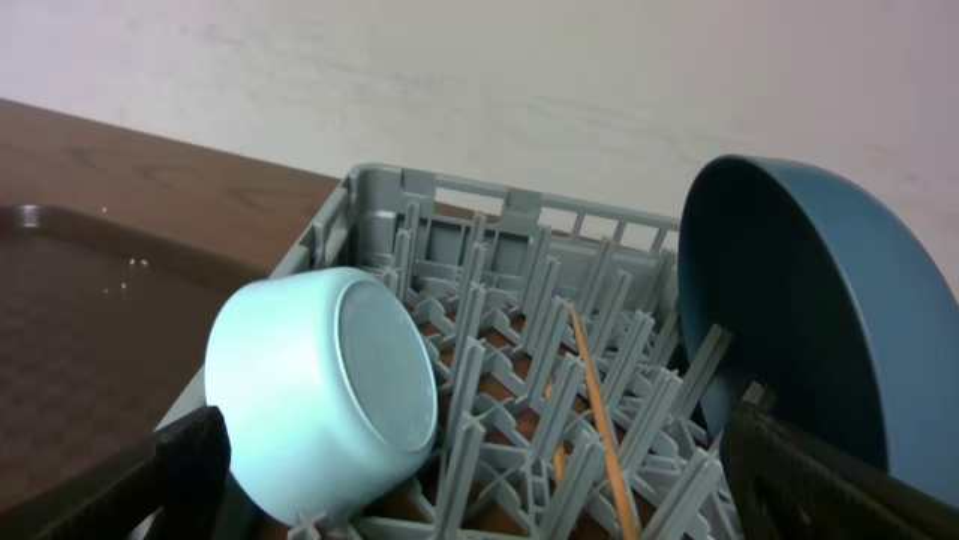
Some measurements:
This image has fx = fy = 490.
the light-blue cup at (324, 392) z distance from camera	18.0 cm
jaw tips to the blue plate at (793, 300) forward along the approach axis	17.8 cm
the light-blue cup at (324, 392) lateral side relative to the gripper	left
lateral correction for the blue plate at (793, 300)	right 18.5 cm
